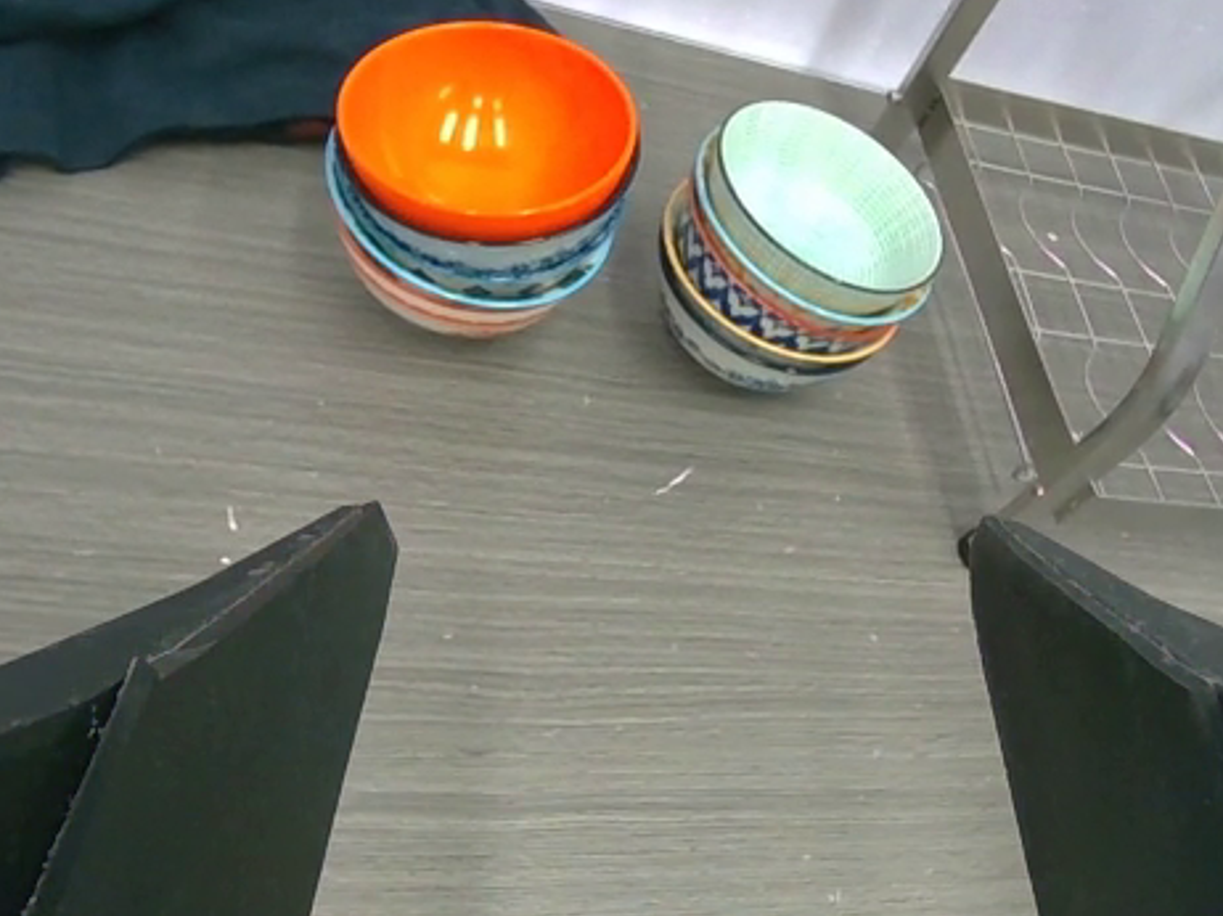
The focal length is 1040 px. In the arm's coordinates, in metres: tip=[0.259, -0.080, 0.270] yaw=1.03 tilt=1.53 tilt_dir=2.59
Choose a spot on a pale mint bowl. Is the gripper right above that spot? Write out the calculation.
Pale mint bowl: at (819, 205)
Where the gripper would land: (427, 900)
Offset right in the image ≈ 0.132 m
Offset up in the image ≈ 0.311 m
Image right, in the arm's axes = (cos(yaw), sin(yaw)) = (cos(1.03), sin(1.03)) = (0.515, 0.857)
Image up, in the arm's axes = (-sin(yaw), cos(yaw)) = (-0.857, 0.515)
Move = offset right × image right + offset up × image up = 0.132 × (0.515, 0.857) + 0.311 × (-0.857, 0.515) = (-0.199, 0.273) m
New position = tip + move = (0.259, -0.080) + (-0.199, 0.273) = (0.060, 0.193) m
Distance to move = √((-0.199)² + 0.273²) = 0.338 m
Lined up (within 0.02 m)? 0.338 ≥ 0.02, so no
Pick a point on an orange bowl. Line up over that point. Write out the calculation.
Orange bowl: at (485, 131)
Where the gripper would land: (427, 900)
Offset right in the image ≈ -0.031 m, ignoring height (the point only appears right of the landing spot because of the viewpoint)
Offset up in the image ≈ 0.268 m
Image right, in the arm's axes = (cos(yaw), sin(yaw)) = (cos(1.03), sin(1.03)) = (0.515, 0.857)
Image up, in the arm's axes = (-sin(yaw), cos(yaw)) = (-0.857, 0.515)
Move = offset right × image right + offset up × image up = -0.031 × (0.515, 0.857) + 0.268 × (-0.857, 0.515) = (-0.246, 0.111) m
New position = tip + move = (0.259, -0.080) + (-0.246, 0.111) = (0.013, 0.031) m
Distance to move = √((-0.246)² + 0.111²) = 0.270 m
Lined up before moving (within 0.02 m)? 0.270 ≥ 0.02, so no
